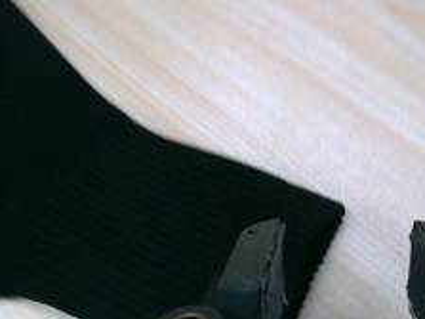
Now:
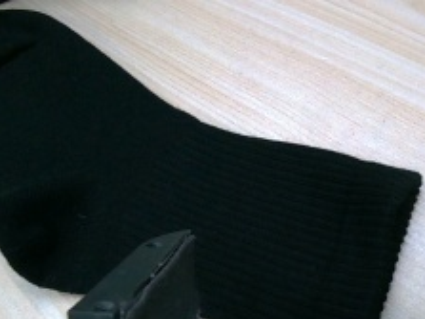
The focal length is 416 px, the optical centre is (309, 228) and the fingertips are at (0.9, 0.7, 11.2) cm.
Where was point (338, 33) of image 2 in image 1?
[313, 31]
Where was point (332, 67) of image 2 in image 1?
[303, 70]
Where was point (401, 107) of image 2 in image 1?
[367, 122]
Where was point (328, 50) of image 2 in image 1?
[301, 50]
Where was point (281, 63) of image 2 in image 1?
[250, 59]
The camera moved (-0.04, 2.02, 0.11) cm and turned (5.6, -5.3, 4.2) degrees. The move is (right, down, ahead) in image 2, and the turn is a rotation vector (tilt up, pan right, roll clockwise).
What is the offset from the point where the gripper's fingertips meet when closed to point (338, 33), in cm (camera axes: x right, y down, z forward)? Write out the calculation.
Match in image 1: (313, 31)
Lens distortion: small
Corrected for the turn = (313, 31) rotated by (-5.6, 5.3, -4.2) degrees = (338, 77)
Shift in y = 77 - 33 = 44 px
Pixels from centre = 77 - 228 = -151 px
Depth = (focal length · move down - pixels from centre · move ahead) / shift = (416 · 2.02 - (-151) · 0.11) / 44 = (840.32 - (-16.61)) / 44 = 856.93 / 44 = 19.5 cm
Right of the camera = (x - centre x) · depth / focal length = (338 - 309) · 19.5 / 416 = 1.4 cm
Down from the camera = (y - centre y) · depth / focal length = (33 - 228) · 19.5 / 416 = -9.1 cm
Offset = (right, down, depth) - fingertips = (1.4, -9.1, 19.5) - (0.9, 0.7, 11.2) = (0.5, -9.8, 8.3) cm
Between the fingers? no
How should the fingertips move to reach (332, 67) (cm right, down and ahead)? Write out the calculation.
Match in image 1: (303, 70)
Lens distortion: small
Corrected for the turn = (303, 70) rotated by (-5.6, 5.3, -4.2) degrees = (331, 114)
Shift in y = 114 - 67 = 47 px
Pixels from centre = 114 - 228 = -114 px
Depth = (focal length · move down - pixels from centre · move ahead) / shift = (416 · 2.02 - (-114) · 0.11) / 47 = (840.32 - (-12.54)) / 47 = 852.86 / 47 = 18.1 cm
Right of the camera = (x - centre x) · depth / focal length = (332 - 309) · 18.1 / 416 = 1.0 cm
Down from the camera = (y - centre y) · depth / focal length = (67 - 228) · 18.1 / 416 = -7.0 cm
Offset = (right, down, depth) - fingertips = (1.0, -7.0, 18.1) - (0.9, 0.7, 11.2) = (0.1, -7.7, 6.9) cm
Between the fingers? no
